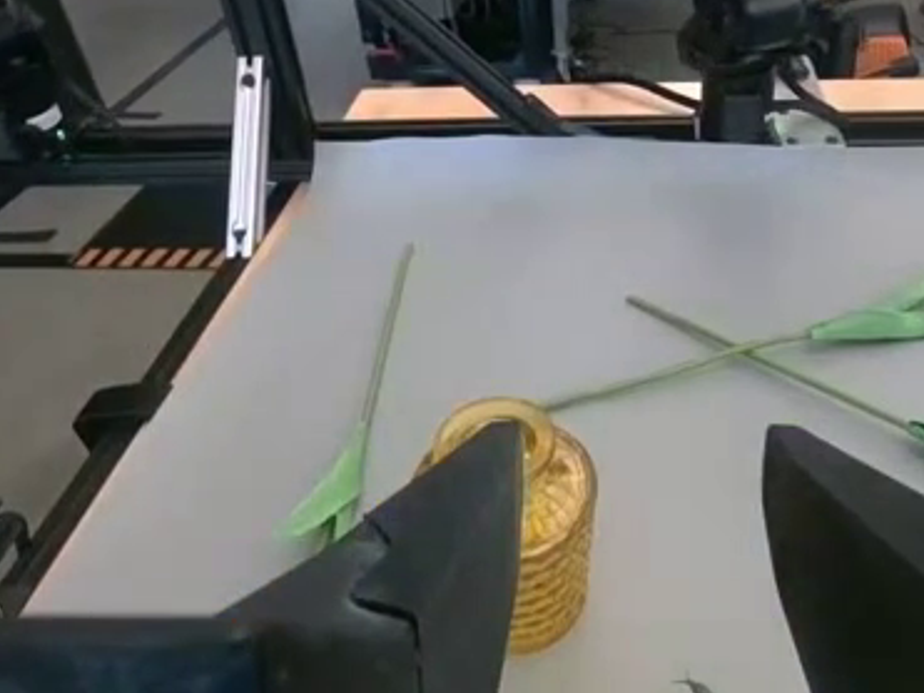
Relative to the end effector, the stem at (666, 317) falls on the right.
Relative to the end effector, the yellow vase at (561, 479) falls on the left.
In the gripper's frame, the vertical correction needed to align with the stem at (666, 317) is 12.3cm down.
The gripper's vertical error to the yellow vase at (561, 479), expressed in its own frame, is 10.8cm down.
